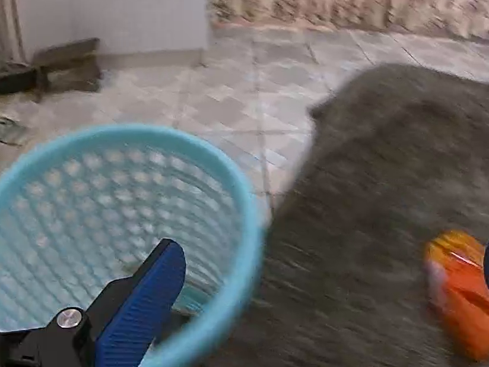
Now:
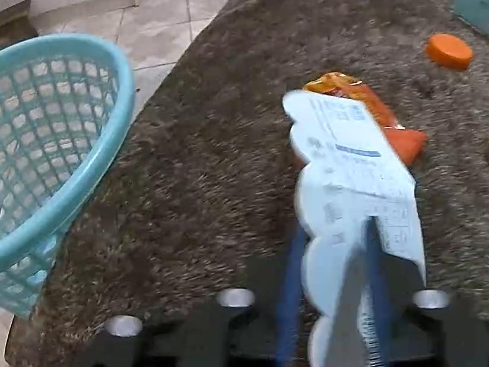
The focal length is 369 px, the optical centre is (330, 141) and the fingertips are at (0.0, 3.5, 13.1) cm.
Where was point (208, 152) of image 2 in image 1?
[351, 305]
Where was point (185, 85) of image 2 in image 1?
[316, 224]
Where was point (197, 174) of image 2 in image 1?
[343, 327]
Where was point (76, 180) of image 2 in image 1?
[216, 317]
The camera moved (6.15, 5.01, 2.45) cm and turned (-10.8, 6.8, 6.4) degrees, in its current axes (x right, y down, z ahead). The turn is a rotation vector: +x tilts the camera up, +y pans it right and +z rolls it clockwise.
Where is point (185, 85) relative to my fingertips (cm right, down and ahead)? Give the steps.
Same point in image 1: (316, 224)
Lens distortion: too large to triangulate
Depth ≈ 23.7 cm
Right of the camera ≈ -10.0 cm
Down from the camera ≈ -3.8 cm
From the fingertips = (right, down, depth) − fingertips = (-10.0, -3.8, 23.7) − (0.0, 3.5, 13.1) = (-10.0, -7.3, 10.6) cm
Between the fingers? no
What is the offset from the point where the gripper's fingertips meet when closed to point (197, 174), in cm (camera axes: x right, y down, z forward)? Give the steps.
Same point in image 1: (343, 327)
Lens distortion: too large to triangulate
Depth ≈ 18.2 cm
Right of the camera ≈ -6.9 cm
Down from the camera ≈ 1.7 cm
From the fingertips = (right, down, depth) − fingertips = (-6.9, 1.7, 18.2) − (0.0, 3.5, 13.1) = (-6.9, -1.8, 5.1) cm
Between the fingers? no
